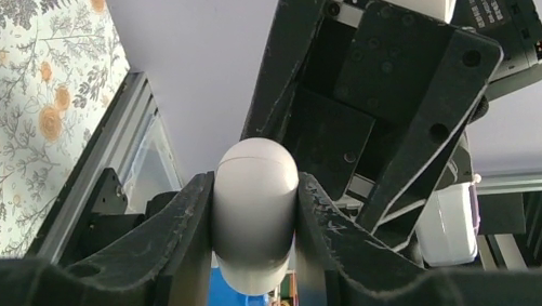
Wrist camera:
Question: Find out if pixel (228, 118) is farther than 20 in from the camera
Answer: Yes.

Question: What depth does the camera see pixel (331, 254) at, in inches? Use a full sentence.
Answer: Relative to the camera, pixel (331, 254) sits at a depth of 3.3 in.

Question: Between pixel (361, 253) and pixel (248, 101), what's closest to the camera? Use a full sentence.
Answer: From the camera's viewpoint, the closer of pixel (361, 253) and pixel (248, 101) is pixel (361, 253).

Question: How much distance separates the camera from pixel (345, 167), in inches? Use a full sentence.
Answer: The camera is separated from pixel (345, 167) by 9.2 in.

Question: Is it the case that pixel (372, 79) lies farther from the camera than pixel (467, 16)?
Answer: No.

Question: Please give distance of pixel (372, 79) from pixel (345, 167). Report lengths in inches. Use a full sentence.
Answer: The actual distance between pixel (372, 79) and pixel (345, 167) is close to 1.8 in.

